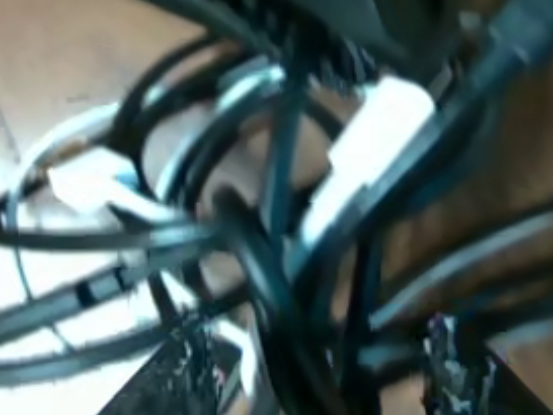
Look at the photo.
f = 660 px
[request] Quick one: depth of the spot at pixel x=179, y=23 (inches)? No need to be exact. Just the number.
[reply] 8
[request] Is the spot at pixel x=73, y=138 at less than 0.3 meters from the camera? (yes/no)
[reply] Yes.
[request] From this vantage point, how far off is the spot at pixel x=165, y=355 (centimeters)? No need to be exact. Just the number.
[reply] 9
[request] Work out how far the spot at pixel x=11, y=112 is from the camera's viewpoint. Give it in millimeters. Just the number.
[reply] 203
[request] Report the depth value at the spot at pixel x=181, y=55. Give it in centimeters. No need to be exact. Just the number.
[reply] 20
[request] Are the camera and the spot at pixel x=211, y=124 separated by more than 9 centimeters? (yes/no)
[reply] Yes.
